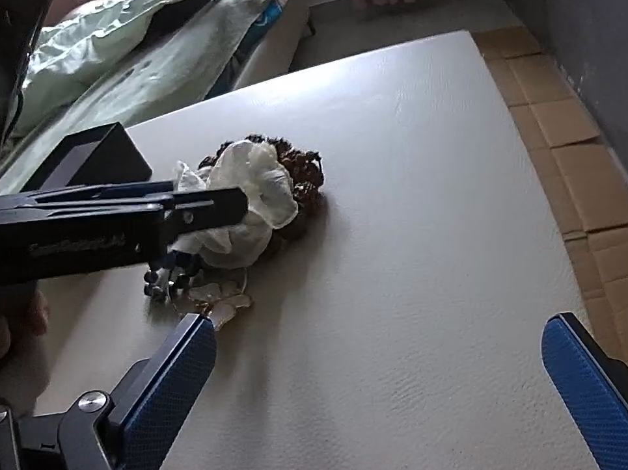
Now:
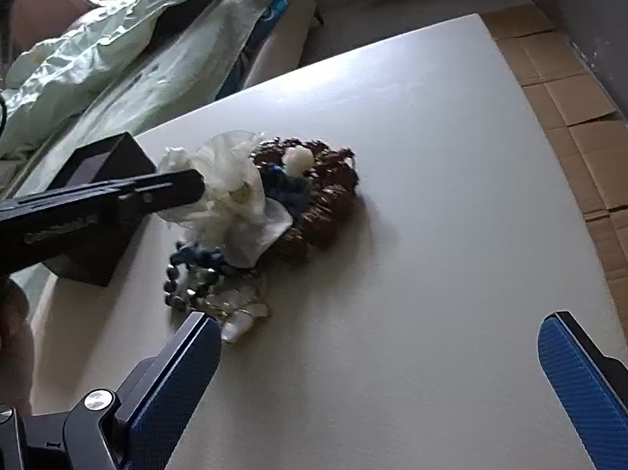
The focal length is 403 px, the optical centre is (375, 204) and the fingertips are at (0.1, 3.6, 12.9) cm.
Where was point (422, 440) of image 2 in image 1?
[394, 433]
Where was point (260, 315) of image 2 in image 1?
[242, 305]
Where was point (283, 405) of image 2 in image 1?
[259, 396]
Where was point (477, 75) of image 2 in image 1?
[464, 91]
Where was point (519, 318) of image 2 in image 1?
[495, 322]
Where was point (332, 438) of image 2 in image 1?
[306, 428]
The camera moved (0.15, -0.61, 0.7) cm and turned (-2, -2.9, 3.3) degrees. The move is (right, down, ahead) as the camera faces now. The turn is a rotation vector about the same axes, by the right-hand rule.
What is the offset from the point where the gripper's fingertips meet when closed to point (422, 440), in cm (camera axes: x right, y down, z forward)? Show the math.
Same point in image 1: (394, 433)
Lens distortion: too large to triangulate
Estimated depth ≈ 12.9 cm
Right of the camera ≈ 1.7 cm
Down from the camera ≈ 8.7 cm
From the fingertips = (right, down, depth) − fingertips = (1.7, 8.7, 12.9) − (0.1, 3.6, 12.9) = (1.6, 5.1, 0.0) cm
Between the fingers? no
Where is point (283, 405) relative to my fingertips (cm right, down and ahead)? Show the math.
Same point in image 1: (259, 396)
Lens distortion: significant, but it mostly cancels in the depth
Corrected for the turn = (259, 396) rotated by (2, 2.9, -3.3) degrees = (293, 382)
Disparity in y = 382 − 405 = -23 px
Pixels from centre = 382 − 204 = 178 px
Depth = (focal length × move down − pixels from centre × move ahead) / disparity = (403 × (-0.61) − 178 × 0.7) / (-23) = (-245.83 − 124.6) / (-23) = -370.43 / (-23) = 16.1 cm
Right of the camera ≈ -4.2 cm
Down from the camera ≈ 9.0 cm
From the fingertips = (right, down, depth) − fingertips = (-4.2, 9.0, 16.1) − (0.1, 3.6, 12.9) = (-4.3, 5.4, 3.2) cm
Between the fingers? no
